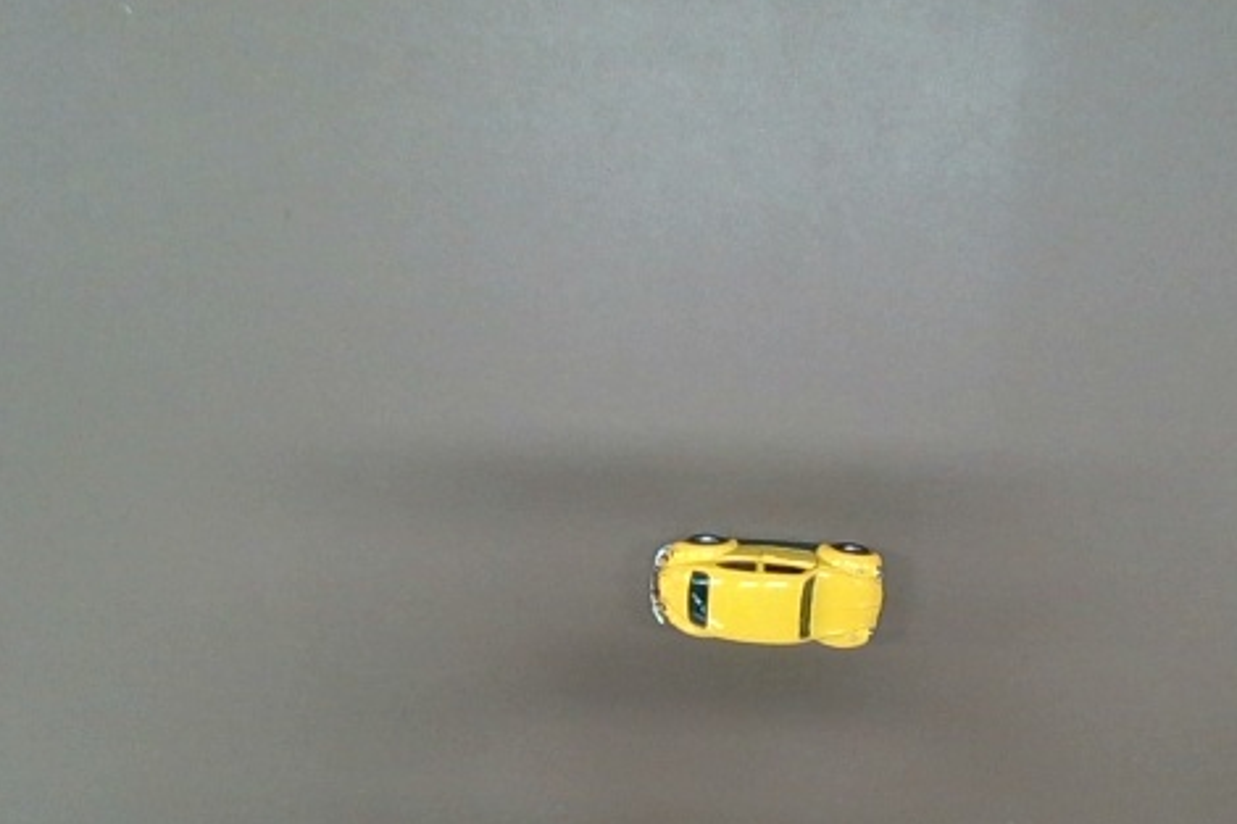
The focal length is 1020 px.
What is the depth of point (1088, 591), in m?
0.50
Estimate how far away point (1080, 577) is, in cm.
49.8
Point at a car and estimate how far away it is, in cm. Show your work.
Pixel: (722, 591)
Edge pixels: (650, 584), (882, 598)
Apparent size = sqrt((882 - 650)^2 + (598 - 584)^2) = 232 px
True size: about 10.8 cm
Depth = focal length * true size / apparent size = 1020 * 10.8 / 232 = 47.5 cm
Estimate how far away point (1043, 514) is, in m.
0.49
